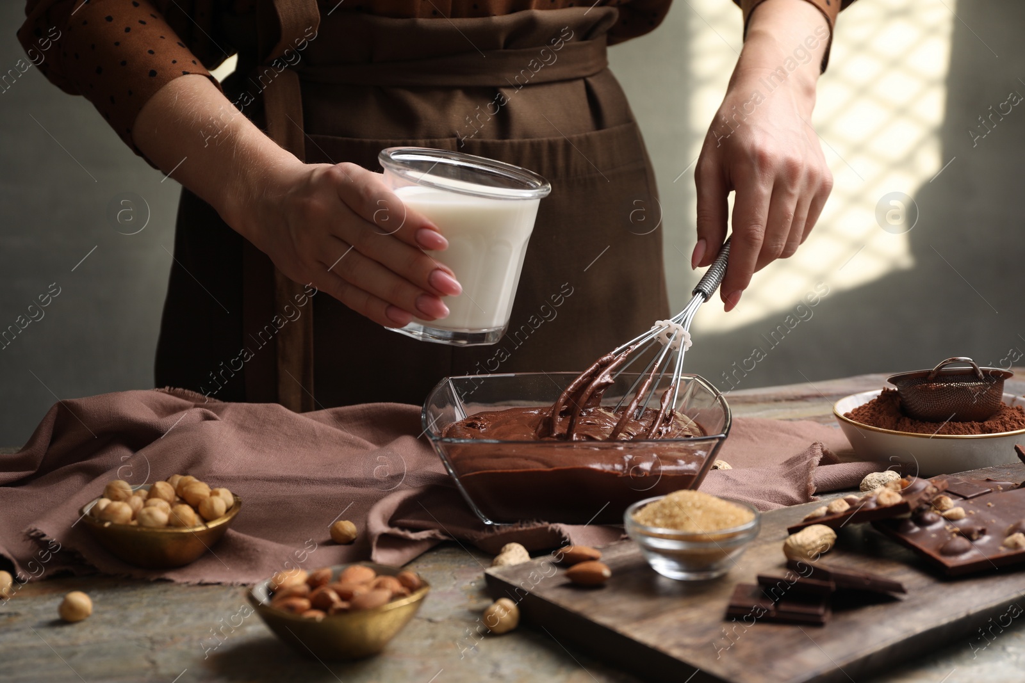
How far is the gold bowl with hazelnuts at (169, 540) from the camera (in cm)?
118.8
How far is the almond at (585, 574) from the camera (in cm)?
113.2
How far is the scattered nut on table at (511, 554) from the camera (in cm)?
119.7
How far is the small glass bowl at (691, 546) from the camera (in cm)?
112.9
